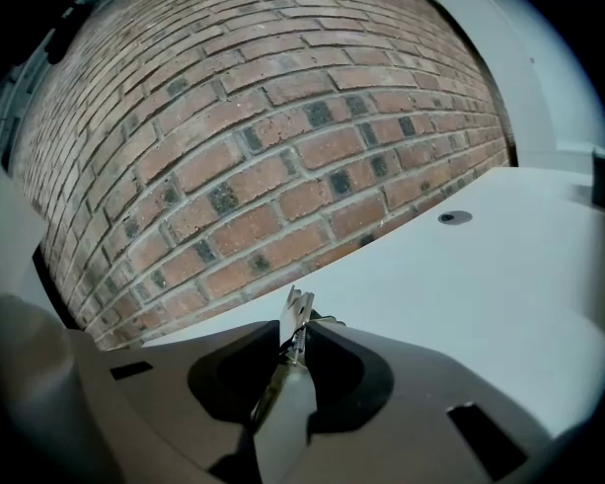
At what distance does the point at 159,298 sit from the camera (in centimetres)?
21.4

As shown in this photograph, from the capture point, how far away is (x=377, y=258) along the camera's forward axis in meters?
0.203

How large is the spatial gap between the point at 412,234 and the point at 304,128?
236 mm

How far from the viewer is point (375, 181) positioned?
241mm

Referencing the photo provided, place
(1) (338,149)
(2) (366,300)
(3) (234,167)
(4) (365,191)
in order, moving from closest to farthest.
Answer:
1. (2) (366,300)
2. (3) (234,167)
3. (1) (338,149)
4. (4) (365,191)

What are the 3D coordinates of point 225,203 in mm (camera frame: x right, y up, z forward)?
(-115, 58, 206)

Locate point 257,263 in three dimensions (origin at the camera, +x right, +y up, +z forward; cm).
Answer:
(-7.4, -3.5, 23.6)

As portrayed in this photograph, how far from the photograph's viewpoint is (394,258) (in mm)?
186

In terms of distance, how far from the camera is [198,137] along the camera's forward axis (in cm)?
17.3

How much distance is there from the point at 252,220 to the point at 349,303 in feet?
0.578

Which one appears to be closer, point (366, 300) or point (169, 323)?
point (366, 300)

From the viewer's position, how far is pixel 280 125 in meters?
0.193

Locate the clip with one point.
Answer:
[295,317]

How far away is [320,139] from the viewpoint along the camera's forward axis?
8.24 inches

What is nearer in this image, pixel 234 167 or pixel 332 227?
pixel 234 167

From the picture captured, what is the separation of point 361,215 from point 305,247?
11.3cm

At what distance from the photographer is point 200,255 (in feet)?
0.705

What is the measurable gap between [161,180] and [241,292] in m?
0.235
